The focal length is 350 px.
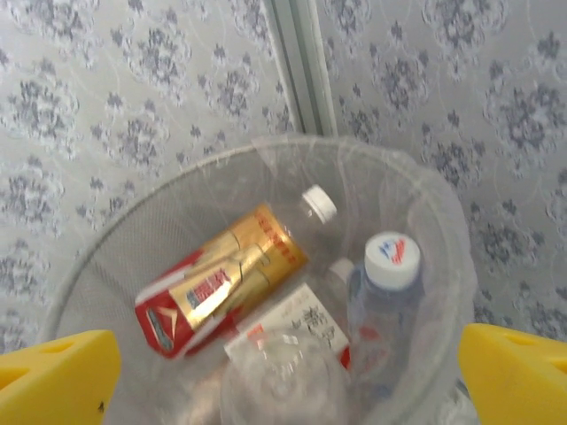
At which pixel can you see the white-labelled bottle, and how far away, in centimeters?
(298, 325), 26.0 centimeters

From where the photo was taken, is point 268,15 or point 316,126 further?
point 316,126

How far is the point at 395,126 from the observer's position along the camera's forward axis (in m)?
0.345

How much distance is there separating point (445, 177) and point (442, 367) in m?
0.220

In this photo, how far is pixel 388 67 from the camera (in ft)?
1.017

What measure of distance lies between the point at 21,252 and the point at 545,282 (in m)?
0.487

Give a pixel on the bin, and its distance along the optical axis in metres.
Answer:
(424, 190), 0.214 metres

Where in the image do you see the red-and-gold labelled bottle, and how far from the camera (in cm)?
[222,281], 26.8 cm

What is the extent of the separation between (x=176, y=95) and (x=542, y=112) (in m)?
0.312

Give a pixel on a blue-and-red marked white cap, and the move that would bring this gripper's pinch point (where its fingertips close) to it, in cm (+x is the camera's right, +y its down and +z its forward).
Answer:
[392, 260], offset (6.1, -0.8, 10.6)

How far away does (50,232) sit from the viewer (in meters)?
0.349

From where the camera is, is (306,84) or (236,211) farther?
(306,84)

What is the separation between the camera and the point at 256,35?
0.370 m

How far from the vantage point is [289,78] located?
40.5 cm

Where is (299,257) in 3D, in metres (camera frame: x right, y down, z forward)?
(0.012, 0.036, 0.283)

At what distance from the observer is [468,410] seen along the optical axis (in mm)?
364

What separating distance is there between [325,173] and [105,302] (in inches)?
7.92

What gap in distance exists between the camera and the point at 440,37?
249 millimetres

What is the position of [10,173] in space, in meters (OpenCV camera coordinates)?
(-0.246, -0.035, 0.307)

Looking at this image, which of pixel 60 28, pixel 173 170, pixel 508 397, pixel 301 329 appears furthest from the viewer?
pixel 173 170

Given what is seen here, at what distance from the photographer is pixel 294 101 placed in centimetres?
42.6
